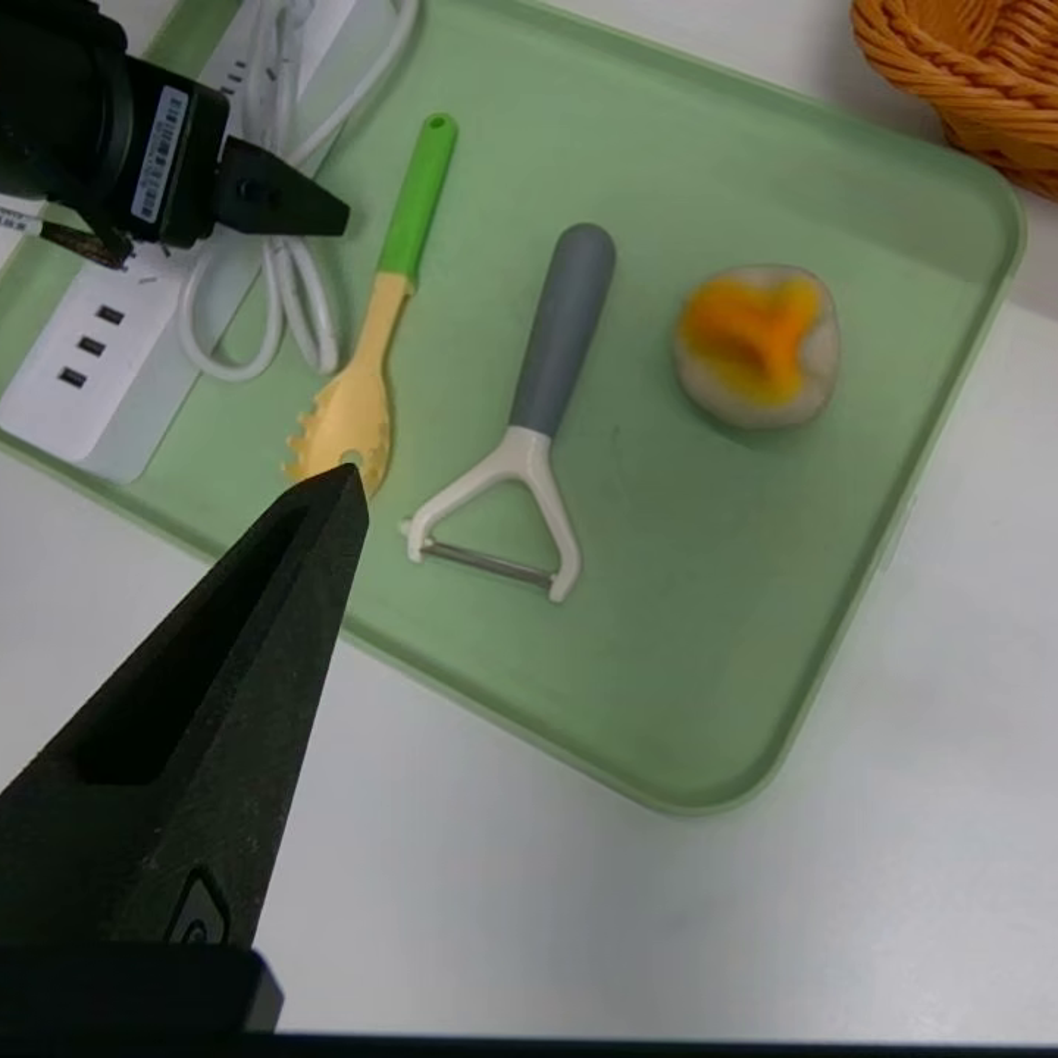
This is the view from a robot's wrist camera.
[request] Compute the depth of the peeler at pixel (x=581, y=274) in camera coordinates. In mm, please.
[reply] About 359 millimetres from the camera.
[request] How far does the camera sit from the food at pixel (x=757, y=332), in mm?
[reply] 320 millimetres, roughly.
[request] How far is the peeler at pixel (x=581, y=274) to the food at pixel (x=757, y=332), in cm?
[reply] Looks like 7.9 centimetres.
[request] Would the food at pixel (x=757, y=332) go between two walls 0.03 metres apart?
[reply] No.
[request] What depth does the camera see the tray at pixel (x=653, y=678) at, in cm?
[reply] The depth is 34.1 centimetres.
